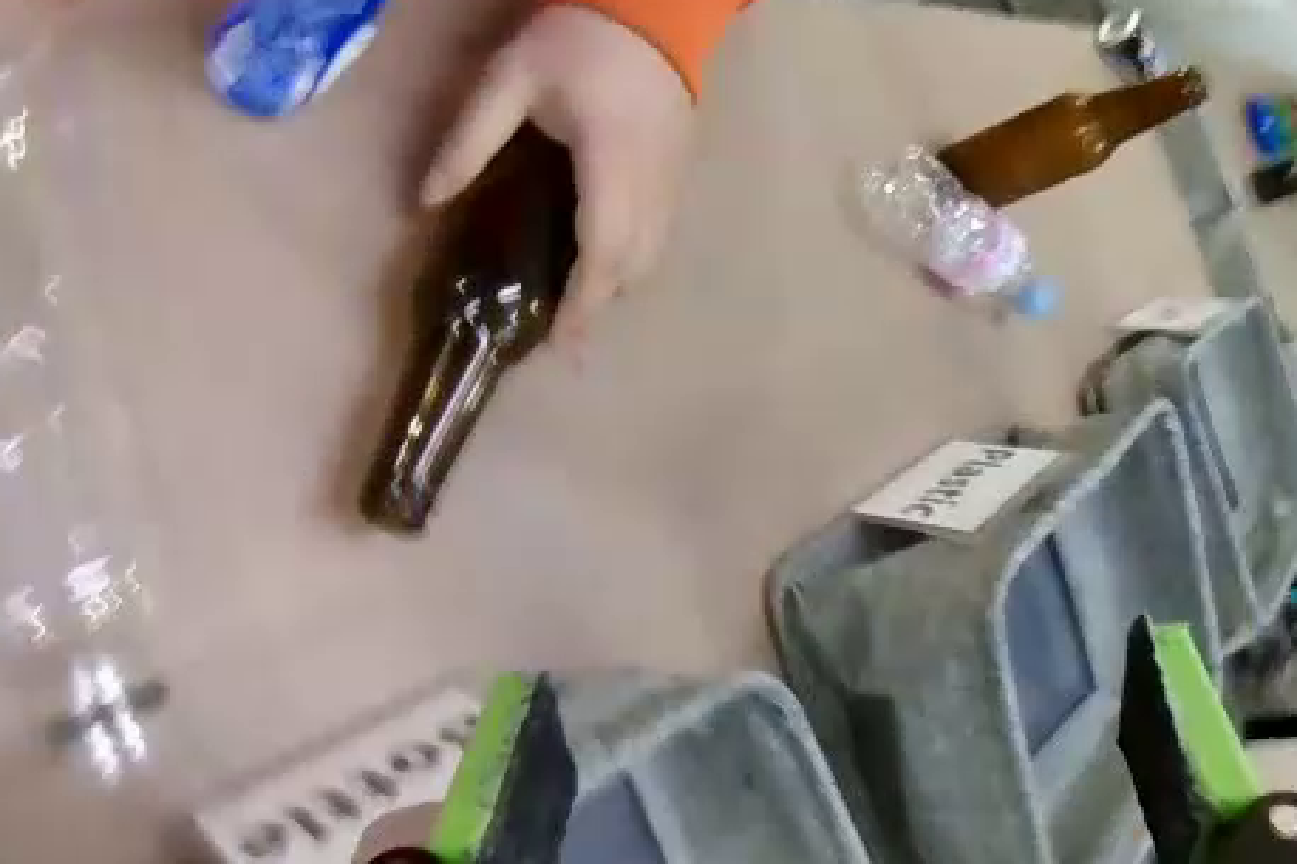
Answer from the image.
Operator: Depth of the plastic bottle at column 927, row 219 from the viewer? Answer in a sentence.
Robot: From the lens, the plastic bottle at column 927, row 219 is about 615 mm away.
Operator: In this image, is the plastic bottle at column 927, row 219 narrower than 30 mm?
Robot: no
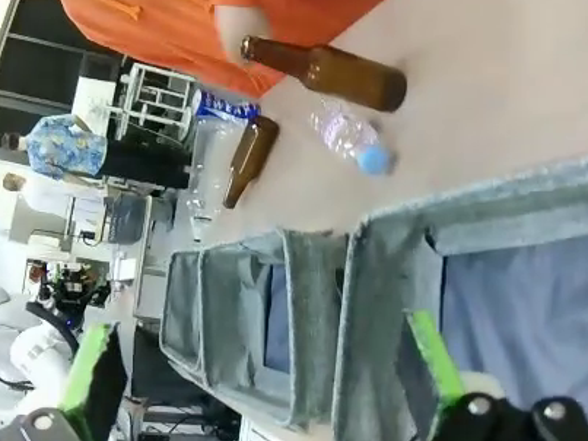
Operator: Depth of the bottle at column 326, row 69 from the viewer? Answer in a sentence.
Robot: From the lens, the bottle at column 326, row 69 is about 547 mm away.
